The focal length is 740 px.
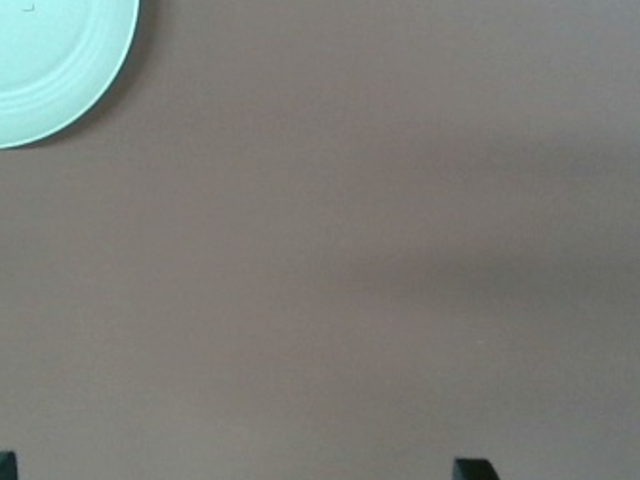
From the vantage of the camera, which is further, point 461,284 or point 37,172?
point 461,284

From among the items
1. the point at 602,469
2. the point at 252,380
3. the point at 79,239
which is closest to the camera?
the point at 79,239

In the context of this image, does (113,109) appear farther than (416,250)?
No

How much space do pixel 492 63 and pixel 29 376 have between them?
0.425 m

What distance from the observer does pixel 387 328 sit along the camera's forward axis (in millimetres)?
582

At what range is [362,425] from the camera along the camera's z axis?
2.009 feet

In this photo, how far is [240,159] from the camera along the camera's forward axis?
0.528 metres

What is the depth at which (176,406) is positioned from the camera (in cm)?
59.6

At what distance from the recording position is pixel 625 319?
0.593 meters

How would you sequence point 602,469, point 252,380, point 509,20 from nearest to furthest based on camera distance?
1. point 509,20
2. point 252,380
3. point 602,469

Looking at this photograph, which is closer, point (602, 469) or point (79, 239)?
point (79, 239)

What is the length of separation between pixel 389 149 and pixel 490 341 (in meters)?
0.178

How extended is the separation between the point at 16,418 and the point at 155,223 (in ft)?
0.673

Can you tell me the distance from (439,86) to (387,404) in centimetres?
25.8

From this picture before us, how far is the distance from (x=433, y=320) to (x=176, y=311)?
7.85 inches

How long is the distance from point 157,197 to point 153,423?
7.59 inches

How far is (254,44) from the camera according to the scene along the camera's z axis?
0.501 m

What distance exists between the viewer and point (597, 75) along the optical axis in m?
0.525

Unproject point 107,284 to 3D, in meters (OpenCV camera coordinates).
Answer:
(-0.161, 0.034, 0.555)

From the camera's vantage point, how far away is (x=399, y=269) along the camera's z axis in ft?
1.857

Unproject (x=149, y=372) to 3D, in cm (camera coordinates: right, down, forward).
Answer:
(-13.5, 10.4, 58.3)

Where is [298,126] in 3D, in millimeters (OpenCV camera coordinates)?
(-16, -81, 523)

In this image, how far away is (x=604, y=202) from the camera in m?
0.558
